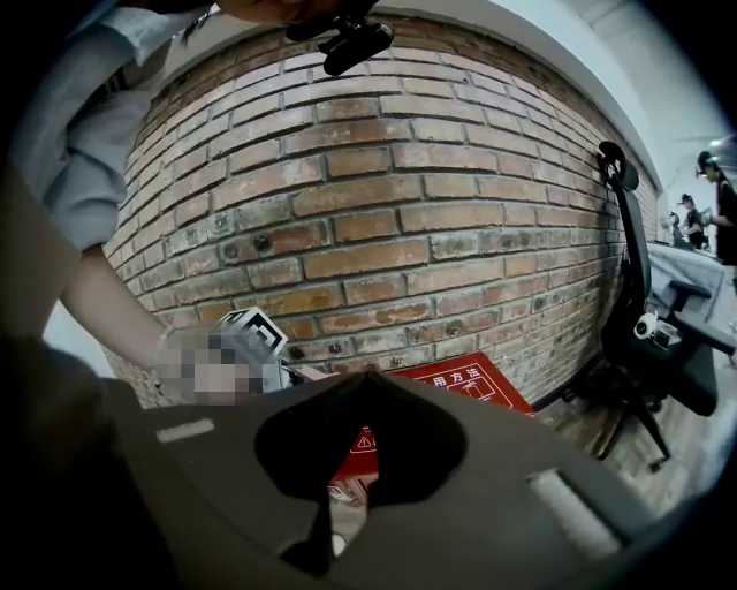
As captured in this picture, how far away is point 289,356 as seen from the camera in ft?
1.194

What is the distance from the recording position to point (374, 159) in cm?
27.2

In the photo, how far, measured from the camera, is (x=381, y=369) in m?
0.390

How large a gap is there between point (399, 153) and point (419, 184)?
71 mm

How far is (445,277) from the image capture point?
0.340 meters

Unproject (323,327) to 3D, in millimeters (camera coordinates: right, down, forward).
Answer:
(-97, 79, 350)

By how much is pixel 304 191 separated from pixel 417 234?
0.222m

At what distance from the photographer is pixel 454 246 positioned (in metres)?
0.324

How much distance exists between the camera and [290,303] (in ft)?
1.086

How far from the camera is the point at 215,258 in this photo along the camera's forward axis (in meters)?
0.293

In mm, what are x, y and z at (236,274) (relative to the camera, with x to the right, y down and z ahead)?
(-272, -31, 305)

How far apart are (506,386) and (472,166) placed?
448 mm

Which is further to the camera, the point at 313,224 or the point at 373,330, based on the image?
the point at 373,330

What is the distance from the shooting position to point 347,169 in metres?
0.274

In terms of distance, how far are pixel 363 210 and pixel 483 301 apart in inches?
12.98

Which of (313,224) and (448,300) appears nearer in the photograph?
(313,224)
